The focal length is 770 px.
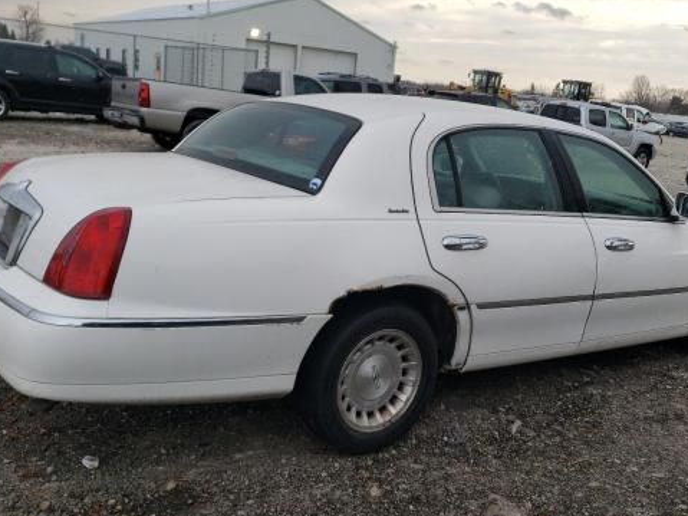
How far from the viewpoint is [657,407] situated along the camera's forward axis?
14.4 feet

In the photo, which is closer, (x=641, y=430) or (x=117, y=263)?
(x=117, y=263)

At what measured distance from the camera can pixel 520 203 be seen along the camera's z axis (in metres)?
3.88

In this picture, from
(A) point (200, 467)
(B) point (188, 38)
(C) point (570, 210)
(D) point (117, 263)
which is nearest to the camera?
(D) point (117, 263)

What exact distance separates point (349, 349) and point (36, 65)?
15969 millimetres

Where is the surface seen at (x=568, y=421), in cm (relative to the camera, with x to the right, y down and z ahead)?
(119, 87, 407)

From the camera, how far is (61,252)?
2.82 metres

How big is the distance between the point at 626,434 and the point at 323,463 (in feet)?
5.53

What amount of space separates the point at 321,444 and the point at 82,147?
11453 mm

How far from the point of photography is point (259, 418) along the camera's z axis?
374 centimetres

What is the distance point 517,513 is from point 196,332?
1.51 meters

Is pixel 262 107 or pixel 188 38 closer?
pixel 262 107

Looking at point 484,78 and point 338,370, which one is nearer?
point 338,370

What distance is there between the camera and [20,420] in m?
3.51

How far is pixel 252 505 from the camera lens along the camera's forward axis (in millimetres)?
3052

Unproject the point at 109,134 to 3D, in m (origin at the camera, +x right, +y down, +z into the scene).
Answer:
(-4.90, -2.58, 16.49)

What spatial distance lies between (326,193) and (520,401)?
1.81m

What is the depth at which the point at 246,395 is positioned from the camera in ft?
10.1

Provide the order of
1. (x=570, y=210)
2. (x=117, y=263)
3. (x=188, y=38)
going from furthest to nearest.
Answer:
(x=188, y=38), (x=570, y=210), (x=117, y=263)

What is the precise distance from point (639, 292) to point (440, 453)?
5.28 feet

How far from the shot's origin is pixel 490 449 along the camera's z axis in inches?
145

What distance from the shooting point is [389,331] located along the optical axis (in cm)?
335

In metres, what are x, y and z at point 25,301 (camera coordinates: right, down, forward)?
(-1.14, 0.16, 2.82)
